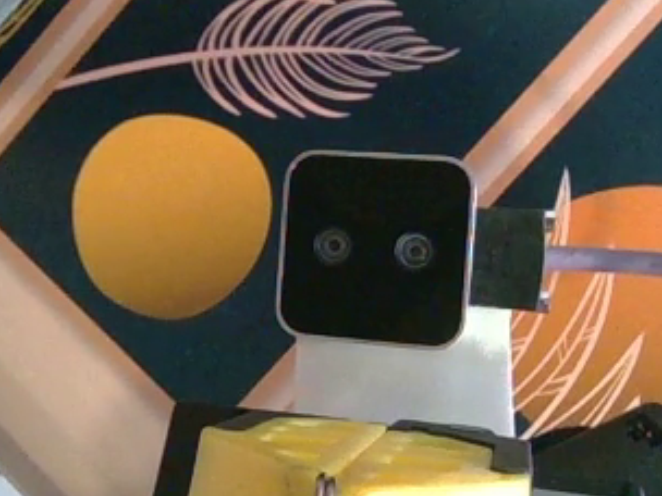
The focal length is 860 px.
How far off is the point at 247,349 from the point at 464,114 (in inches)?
10.49

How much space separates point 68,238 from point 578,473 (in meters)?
0.589

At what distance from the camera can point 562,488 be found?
0.186 metres

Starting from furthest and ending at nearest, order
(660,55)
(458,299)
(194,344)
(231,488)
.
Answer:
(194,344), (660,55), (458,299), (231,488)

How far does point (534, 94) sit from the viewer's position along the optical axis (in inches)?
27.46

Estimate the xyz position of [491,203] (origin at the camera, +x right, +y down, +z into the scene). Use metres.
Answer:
(0.129, -0.036, 0.703)

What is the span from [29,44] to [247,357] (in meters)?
0.339

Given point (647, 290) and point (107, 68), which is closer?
point (647, 290)

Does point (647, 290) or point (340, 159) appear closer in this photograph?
point (340, 159)

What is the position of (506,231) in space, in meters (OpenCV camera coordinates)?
(0.039, -0.004, 0.193)

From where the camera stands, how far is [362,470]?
114 mm

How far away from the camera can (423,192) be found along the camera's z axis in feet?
0.624

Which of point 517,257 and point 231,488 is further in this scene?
point 517,257

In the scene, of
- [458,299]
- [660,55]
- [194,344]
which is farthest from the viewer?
[194,344]

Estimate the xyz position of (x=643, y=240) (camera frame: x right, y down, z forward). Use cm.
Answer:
(24.6, -0.6, 68.7)

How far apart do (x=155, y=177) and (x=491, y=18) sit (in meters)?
0.311

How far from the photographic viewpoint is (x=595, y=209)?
0.692 meters

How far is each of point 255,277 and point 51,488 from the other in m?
0.260

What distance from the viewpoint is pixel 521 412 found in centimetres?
70.0

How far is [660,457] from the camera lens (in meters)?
0.247

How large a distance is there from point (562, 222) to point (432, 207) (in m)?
0.531

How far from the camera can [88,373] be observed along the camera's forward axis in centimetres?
74.8

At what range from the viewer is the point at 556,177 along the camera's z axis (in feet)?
2.283
